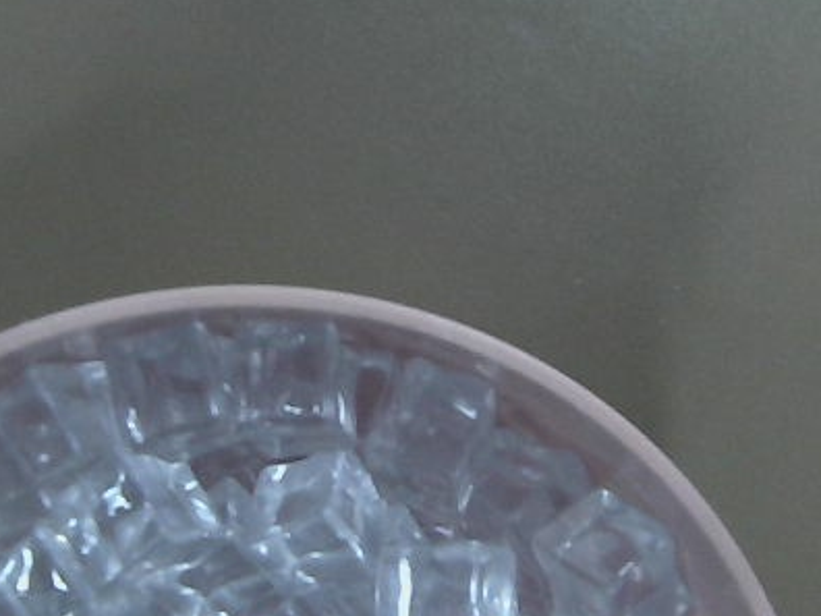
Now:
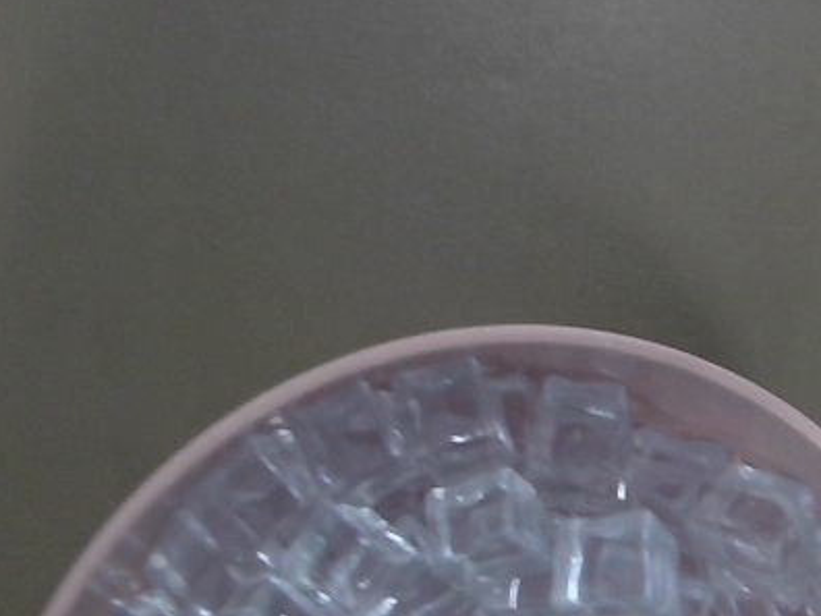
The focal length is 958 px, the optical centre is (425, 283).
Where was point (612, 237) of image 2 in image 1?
[603, 226]
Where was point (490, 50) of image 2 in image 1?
out of view
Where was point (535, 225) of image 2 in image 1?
[523, 193]
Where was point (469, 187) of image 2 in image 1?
[459, 136]
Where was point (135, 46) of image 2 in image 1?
out of view
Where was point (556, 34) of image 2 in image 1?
out of view
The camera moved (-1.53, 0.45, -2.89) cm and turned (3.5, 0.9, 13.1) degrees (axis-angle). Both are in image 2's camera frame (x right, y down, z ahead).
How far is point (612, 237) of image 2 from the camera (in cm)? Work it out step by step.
Same point in image 1: (603, 226)
Lens distortion: small
Without the rotation = (603, 226) rotated by (-3.5, -0.9, -13.1) degrees = (576, 247)
Shift in x = 576 − 612 = -36 px
Pixels from centre = 576 − 425 = 151 px
Depth = (focal length × move right − pixels from centre × move ahead) / shift = (958 × (-1.53) − 151 × (-2.89)) / (-36) = (-1465.74 − (-436.39)) / (-36) = -1029.35 / (-36) = 28.6 cm
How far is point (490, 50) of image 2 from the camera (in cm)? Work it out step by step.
Same point in image 1: out of view, so can't triangulate
Depth ≈ 28.9 cm
